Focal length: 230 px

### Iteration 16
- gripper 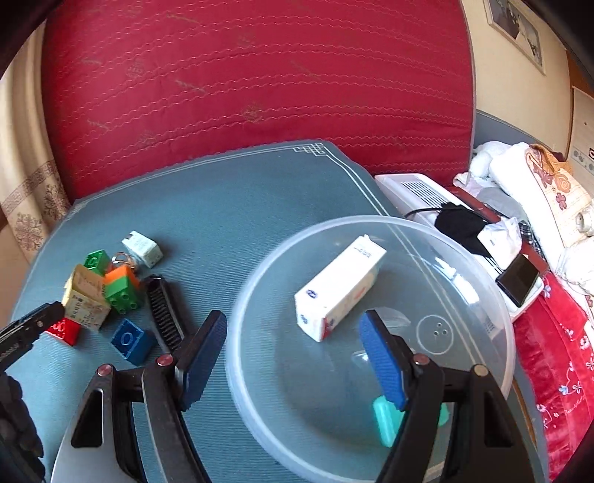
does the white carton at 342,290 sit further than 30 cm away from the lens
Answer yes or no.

no

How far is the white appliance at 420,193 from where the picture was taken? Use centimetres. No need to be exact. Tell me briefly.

It's 54 cm away.

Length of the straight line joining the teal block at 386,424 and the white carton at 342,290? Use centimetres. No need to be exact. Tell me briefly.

Around 10 cm.

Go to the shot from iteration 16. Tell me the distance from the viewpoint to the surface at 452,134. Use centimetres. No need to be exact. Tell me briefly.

I'd say 66 cm.

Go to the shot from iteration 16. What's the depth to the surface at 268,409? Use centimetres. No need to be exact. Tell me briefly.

11 cm from the camera.


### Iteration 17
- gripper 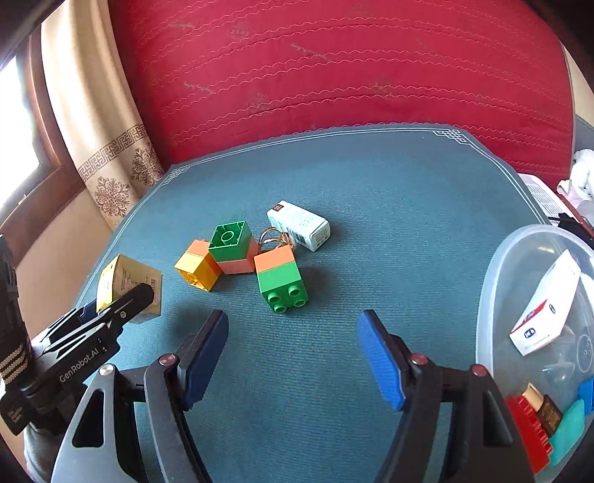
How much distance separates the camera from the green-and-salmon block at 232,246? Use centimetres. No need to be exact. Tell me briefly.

I'd estimate 19 cm.

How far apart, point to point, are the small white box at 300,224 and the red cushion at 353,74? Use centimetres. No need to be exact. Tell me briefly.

~47 cm

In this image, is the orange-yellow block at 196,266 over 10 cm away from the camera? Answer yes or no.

yes

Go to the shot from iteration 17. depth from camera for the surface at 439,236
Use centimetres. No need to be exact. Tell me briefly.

It's roughly 19 cm from the lens.

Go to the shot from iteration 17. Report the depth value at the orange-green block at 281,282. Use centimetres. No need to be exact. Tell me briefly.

The camera is 16 cm from the orange-green block at 281,282.


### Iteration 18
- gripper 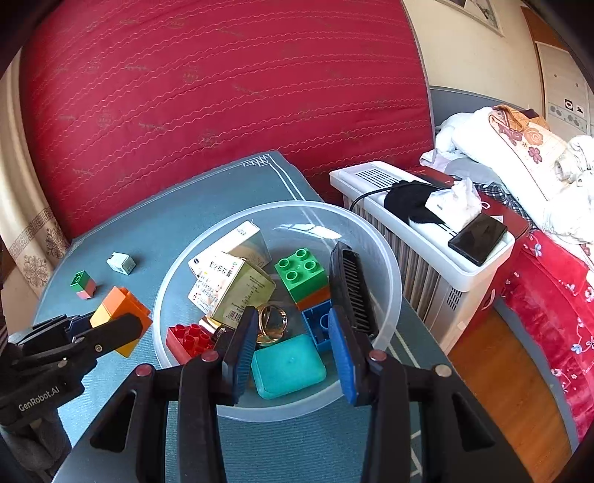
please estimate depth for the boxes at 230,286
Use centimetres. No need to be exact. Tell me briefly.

16 cm.

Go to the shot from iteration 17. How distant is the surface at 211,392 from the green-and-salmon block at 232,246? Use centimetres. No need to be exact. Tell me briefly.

Around 12 cm.

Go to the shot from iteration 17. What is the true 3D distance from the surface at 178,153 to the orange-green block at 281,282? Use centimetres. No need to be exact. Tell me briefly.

About 64 cm apart.

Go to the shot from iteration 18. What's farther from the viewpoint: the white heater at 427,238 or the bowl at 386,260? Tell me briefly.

The farther one is the white heater.

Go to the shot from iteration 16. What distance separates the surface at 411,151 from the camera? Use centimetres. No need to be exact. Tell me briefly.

The surface at 411,151 sits about 67 cm away.

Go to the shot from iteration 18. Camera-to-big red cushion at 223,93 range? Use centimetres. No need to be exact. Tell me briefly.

Roughly 54 cm.

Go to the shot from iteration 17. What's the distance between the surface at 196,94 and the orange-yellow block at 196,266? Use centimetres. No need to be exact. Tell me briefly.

My estimate is 55 cm.

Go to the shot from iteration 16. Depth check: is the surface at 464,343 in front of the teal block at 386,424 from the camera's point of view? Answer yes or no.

no

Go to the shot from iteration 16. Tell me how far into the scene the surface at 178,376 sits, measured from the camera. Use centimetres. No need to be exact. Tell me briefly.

6 cm or so.

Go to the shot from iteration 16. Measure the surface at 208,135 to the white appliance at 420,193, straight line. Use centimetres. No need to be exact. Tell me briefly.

About 59 cm, straight-line.

